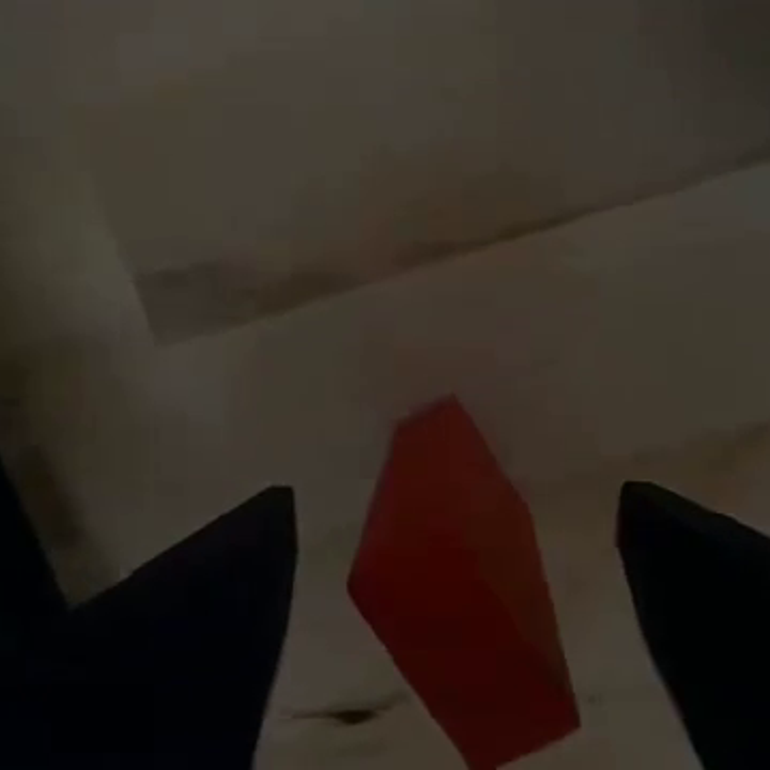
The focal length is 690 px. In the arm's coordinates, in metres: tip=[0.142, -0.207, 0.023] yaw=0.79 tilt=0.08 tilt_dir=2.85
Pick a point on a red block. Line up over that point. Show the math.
Red block: at (456, 578)
Where the gripper would land: (462, 512)
Gap right in the picture ≈ -0.002 m
Gap up in the picture ≈ 0.004 m
Picture right, in the arm's axes = (cos(yaw), sin(yaw)) = (cos(0.79), sin(0.79)) = (0.704, 0.710)
Picture up, in the arm's axes = (-sin(yaw), cos(yaw)) = (-0.710, 0.704)
Move = gap right × picture right + gap up × picture up = -0.002 × (0.704, 0.710) + 0.004 × (-0.710, 0.704) = (-0.004, 0.001) m
Goal = tip + move = (0.142, -0.207) + (-0.004, 0.001) = (0.138, -0.206) m
Length of the move = √((-0.004)² + 0.001²) = 0.004 m
Lined up before moving (within 0.02 m)? 0.004 < 0.02, so yes
